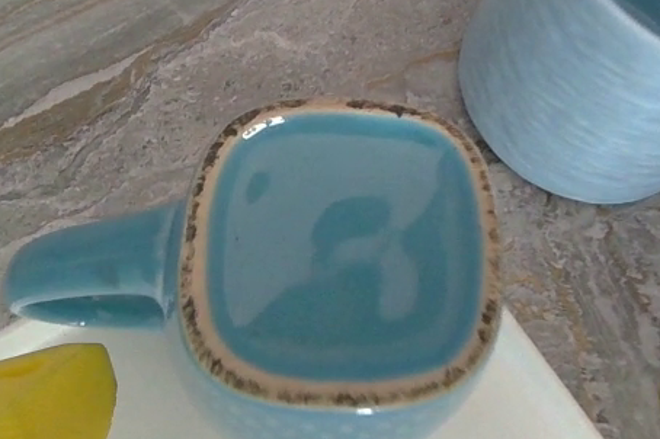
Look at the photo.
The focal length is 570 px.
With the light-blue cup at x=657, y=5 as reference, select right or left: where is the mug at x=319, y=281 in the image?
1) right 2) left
2

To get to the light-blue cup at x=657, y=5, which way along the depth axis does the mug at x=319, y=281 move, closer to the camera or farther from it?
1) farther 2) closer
1

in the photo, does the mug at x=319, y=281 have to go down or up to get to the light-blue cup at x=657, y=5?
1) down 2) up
2

